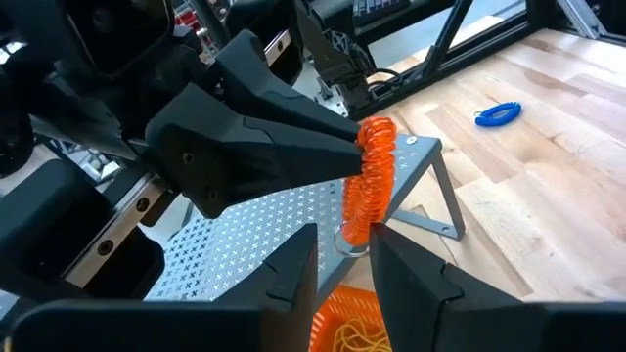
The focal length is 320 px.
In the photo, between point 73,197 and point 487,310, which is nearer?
point 487,310

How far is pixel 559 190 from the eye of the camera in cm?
32.8

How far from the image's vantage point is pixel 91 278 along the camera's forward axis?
0.379ft

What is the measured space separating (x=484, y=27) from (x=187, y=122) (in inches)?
27.79

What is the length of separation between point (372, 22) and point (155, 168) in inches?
33.52

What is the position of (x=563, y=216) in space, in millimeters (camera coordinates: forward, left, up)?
(307, -243, -37)

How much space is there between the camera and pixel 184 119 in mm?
117

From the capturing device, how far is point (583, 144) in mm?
354

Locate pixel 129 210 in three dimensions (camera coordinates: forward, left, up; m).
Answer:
(0.122, 0.072, -0.012)

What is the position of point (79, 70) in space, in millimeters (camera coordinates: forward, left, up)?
(125, 94, 43)

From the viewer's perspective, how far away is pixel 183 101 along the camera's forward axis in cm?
11.9

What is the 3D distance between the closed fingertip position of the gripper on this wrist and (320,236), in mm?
144

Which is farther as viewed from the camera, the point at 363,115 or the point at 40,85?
the point at 363,115

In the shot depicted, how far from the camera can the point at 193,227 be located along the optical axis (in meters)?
0.349

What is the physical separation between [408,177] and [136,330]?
0.242 metres

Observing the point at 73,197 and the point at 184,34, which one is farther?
the point at 184,34

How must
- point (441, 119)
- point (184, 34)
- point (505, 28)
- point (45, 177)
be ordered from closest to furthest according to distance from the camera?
point (45, 177) → point (184, 34) → point (441, 119) → point (505, 28)

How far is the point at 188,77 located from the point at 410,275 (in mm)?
121

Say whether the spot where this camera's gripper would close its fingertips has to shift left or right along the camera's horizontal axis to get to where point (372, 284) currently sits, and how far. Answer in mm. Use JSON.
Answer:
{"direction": "right", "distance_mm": 53}

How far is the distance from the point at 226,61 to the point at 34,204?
3.37 inches

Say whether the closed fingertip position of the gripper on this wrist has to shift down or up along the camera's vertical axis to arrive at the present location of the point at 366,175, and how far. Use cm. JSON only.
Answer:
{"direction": "up", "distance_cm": 2.0}

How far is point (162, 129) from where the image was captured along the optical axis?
0.114 metres

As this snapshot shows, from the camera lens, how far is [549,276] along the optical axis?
276mm

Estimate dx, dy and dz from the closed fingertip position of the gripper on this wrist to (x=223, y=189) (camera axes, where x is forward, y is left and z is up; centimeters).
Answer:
(3.2, 5.1, 1.4)

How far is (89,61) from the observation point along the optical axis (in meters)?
0.119

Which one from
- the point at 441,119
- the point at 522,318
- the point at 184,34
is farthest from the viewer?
the point at 441,119

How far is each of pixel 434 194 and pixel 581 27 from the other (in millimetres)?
375
